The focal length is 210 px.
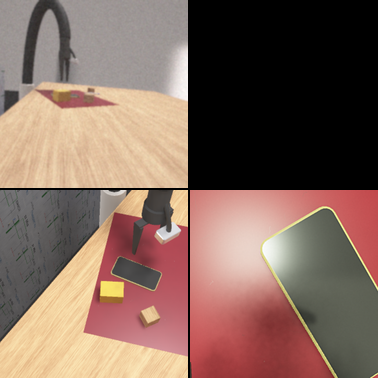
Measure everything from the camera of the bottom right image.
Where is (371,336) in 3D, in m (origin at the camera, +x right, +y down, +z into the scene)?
(0.074, 0.044, 0.179)

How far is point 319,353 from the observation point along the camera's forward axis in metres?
0.184

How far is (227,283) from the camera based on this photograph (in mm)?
175

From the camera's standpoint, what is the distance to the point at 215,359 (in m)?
0.175

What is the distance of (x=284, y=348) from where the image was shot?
18.0 centimetres

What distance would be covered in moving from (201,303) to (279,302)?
0.212 ft

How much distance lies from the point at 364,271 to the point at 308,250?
0.050 metres

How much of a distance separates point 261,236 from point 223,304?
6.4cm

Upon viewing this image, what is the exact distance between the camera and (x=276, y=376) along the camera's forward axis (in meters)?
0.180

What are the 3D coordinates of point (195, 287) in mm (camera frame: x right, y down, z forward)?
(-73, 3, 172)

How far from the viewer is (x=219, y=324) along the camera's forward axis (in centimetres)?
17.4

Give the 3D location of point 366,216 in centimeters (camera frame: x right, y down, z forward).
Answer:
(7.2, -5.8, 18.6)

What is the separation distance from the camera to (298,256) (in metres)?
0.172

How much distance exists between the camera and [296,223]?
0.171 m

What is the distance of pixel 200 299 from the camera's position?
173 mm
